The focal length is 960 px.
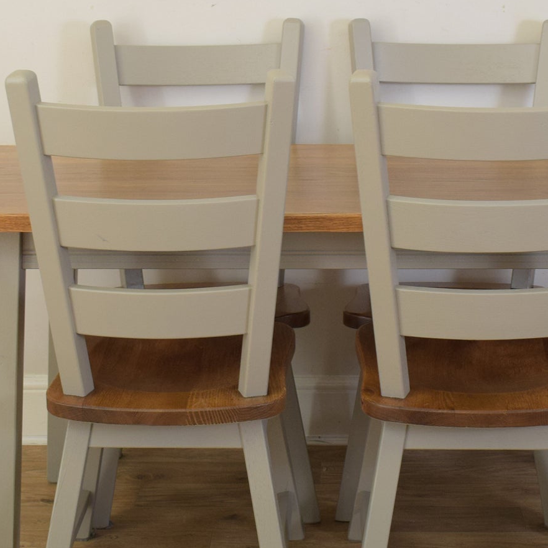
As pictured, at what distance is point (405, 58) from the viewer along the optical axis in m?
1.93

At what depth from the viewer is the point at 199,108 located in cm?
126

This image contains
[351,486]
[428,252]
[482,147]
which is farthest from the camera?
[351,486]

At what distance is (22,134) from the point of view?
1.29 metres

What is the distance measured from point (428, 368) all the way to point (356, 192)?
316mm

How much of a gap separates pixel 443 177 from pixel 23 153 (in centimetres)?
71

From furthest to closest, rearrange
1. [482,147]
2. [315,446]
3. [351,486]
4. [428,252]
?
1. [315,446]
2. [351,486]
3. [428,252]
4. [482,147]

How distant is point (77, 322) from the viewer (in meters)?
1.44

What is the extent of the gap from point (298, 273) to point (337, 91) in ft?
1.37

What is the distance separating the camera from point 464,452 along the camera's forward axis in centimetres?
218

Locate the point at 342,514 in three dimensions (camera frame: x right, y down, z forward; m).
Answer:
(0.14, 0.48, 1.90)

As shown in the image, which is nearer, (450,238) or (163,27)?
(450,238)

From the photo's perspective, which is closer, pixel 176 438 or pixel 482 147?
pixel 482 147

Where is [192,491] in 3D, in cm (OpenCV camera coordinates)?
(-17, 46, 205)

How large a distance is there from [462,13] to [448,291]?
2.64ft

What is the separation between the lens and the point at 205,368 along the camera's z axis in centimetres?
162

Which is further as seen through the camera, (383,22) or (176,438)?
(383,22)

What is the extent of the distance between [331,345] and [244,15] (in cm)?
75

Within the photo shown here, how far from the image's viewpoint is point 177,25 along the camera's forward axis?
200 centimetres

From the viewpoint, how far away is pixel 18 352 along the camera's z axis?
1624mm

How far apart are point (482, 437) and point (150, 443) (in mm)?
523

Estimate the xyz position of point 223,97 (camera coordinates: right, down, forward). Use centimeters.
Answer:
(-11, -37, 207)

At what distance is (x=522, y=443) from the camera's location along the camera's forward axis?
1.49 meters
